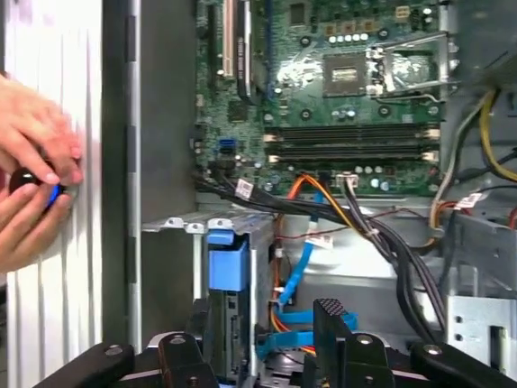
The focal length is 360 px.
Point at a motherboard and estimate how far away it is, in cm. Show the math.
Pixel: (321, 63)
Opposite edges: (197, 71), (445, 77)
Apparent size = √((445 - 197)² + (77 - 71)²) = 248 px
Real size ≈ 24.5 cm
Depth = focal length × real size / apparent size = 360 × 24.5 / 248 = 35.6 cm
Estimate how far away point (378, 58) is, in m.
0.34
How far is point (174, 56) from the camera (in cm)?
32.6
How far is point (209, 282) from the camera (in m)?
0.24
